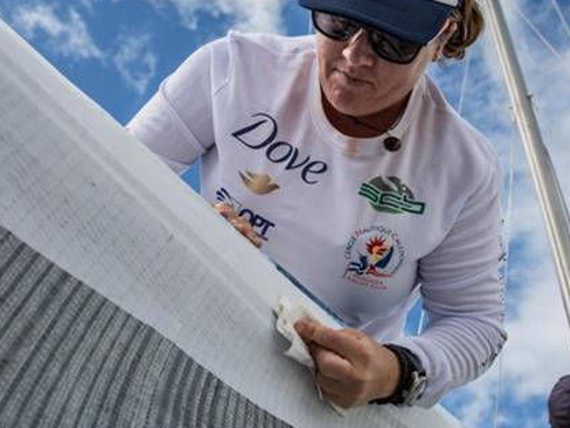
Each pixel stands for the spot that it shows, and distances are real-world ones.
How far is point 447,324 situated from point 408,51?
15.2 inches

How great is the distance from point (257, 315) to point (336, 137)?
1.39ft

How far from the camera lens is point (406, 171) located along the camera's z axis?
38.0 inches

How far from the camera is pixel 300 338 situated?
2.11 feet

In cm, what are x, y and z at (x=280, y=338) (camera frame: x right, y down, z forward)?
(0, 12, 63)

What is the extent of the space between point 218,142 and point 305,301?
0.36m

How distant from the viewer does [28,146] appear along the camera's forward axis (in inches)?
18.0

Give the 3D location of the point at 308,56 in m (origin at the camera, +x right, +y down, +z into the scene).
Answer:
(0.04, -0.24, 1.03)

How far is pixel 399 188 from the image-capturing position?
3.15 ft

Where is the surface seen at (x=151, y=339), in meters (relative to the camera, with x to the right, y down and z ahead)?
(-0.09, 0.09, 0.48)

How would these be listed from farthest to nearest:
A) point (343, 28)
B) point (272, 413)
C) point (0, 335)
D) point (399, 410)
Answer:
1. point (343, 28)
2. point (399, 410)
3. point (272, 413)
4. point (0, 335)

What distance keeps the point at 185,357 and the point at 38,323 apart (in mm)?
124

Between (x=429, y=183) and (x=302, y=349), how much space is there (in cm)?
42

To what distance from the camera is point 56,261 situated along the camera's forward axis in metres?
0.44

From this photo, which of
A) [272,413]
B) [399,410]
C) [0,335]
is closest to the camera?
[0,335]

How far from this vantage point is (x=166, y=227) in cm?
54

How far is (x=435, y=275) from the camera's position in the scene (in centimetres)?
103

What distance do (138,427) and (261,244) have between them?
54 cm

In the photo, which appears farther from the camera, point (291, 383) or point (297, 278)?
point (297, 278)

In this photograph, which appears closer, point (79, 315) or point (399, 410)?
point (79, 315)

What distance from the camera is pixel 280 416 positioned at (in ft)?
1.90

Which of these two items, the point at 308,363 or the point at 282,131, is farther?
the point at 282,131

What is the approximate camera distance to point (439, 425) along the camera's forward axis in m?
0.82
